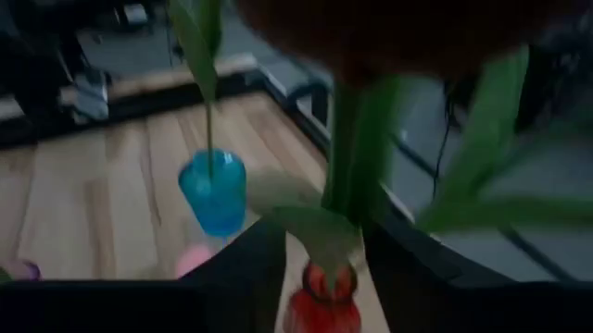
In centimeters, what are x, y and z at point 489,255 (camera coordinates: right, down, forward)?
(80.1, 37.0, 125.7)

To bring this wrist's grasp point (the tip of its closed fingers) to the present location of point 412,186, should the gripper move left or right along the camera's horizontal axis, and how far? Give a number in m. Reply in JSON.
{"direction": "right", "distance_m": 0.567}

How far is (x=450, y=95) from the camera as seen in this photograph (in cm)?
207.5

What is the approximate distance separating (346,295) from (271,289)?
14.6cm

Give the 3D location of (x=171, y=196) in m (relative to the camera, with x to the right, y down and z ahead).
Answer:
(-0.164, 0.037, 0.386)

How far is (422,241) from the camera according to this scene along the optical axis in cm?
7.7

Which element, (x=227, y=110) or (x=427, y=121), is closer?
(x=227, y=110)

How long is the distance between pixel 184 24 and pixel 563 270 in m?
1.624

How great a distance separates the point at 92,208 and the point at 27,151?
7.27 inches

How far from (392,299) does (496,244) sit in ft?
4.926

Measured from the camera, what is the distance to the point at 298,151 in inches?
18.07

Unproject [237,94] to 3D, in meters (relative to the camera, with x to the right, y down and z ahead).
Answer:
(-0.119, -0.141, 0.582)

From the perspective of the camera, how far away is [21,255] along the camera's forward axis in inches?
12.59

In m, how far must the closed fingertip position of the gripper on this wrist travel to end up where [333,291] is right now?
0.112

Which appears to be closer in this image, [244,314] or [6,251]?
[244,314]

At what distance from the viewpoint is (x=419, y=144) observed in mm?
1786

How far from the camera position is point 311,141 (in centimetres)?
47.6

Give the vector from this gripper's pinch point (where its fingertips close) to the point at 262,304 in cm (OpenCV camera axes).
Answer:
(-1.8, 1.1, -4.4)

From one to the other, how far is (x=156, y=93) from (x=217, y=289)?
60.3cm

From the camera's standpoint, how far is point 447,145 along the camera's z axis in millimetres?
1778

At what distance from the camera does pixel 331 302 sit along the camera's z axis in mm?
203

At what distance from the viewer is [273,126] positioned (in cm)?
50.6

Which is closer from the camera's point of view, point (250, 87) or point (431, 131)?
point (250, 87)

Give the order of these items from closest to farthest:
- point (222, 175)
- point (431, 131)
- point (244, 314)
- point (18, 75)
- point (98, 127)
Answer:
point (244, 314) < point (222, 175) < point (18, 75) < point (98, 127) < point (431, 131)

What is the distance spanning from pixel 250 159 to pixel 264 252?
38.1cm

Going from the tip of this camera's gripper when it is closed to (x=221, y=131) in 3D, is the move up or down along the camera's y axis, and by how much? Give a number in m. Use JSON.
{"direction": "up", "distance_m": 0.078}

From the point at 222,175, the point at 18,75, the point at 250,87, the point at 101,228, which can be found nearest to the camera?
the point at 222,175
